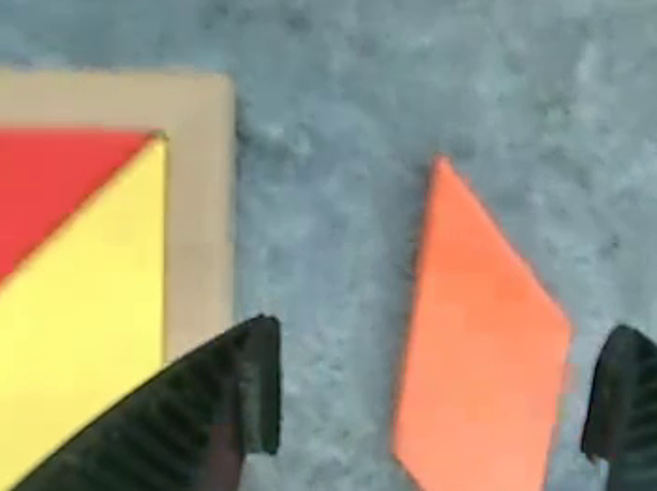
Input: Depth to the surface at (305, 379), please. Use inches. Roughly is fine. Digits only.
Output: 6
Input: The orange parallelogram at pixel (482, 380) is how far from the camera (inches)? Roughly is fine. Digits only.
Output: 6
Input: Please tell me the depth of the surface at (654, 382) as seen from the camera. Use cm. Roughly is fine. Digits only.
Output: 11
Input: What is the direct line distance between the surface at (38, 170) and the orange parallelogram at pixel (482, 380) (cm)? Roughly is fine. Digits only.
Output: 8
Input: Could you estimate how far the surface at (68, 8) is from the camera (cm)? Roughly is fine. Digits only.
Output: 14
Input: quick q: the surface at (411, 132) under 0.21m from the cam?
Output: yes
